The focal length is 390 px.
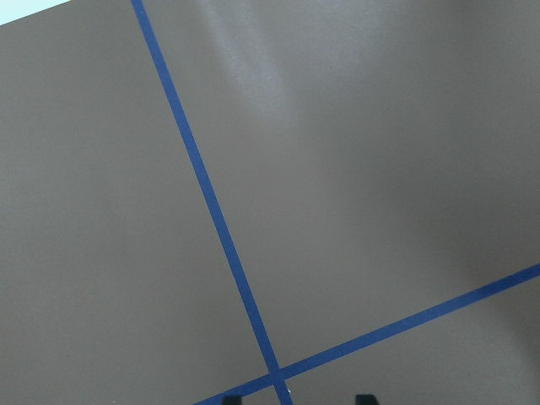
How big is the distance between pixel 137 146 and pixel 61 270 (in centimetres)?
13.2

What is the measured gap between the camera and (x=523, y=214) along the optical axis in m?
0.361

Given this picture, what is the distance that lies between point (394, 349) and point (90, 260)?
0.283 metres

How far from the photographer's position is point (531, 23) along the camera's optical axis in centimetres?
38.4

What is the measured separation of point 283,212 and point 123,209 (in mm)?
147

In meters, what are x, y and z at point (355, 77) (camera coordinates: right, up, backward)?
(0.082, 0.122, -0.377)

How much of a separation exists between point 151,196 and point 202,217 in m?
0.052

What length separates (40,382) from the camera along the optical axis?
1.120 ft

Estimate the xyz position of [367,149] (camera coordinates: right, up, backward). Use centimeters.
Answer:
(9.1, 5.1, -36.8)

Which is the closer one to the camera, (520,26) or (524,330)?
(524,330)

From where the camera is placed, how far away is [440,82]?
0.376 m

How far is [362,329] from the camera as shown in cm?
34.9

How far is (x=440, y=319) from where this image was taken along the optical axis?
13.78 inches

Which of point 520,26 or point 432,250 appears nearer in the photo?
point 432,250

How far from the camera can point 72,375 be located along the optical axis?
34.2 centimetres

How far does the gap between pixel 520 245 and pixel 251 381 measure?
27.3cm

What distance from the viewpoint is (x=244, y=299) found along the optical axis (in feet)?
1.153

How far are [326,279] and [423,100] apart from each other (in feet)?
0.635

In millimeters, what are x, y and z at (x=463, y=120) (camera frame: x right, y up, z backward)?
(184, 80, -372)

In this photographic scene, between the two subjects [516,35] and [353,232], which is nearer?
[353,232]

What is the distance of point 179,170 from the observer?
1.197 ft
